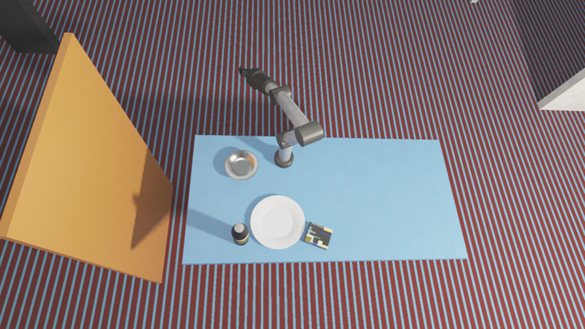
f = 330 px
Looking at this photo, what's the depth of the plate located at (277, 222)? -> Close to 1.23 meters.
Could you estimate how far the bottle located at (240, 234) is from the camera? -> Somewhere near 1.07 meters.
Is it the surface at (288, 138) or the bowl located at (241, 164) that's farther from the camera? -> The bowl located at (241, 164) is the farther one.
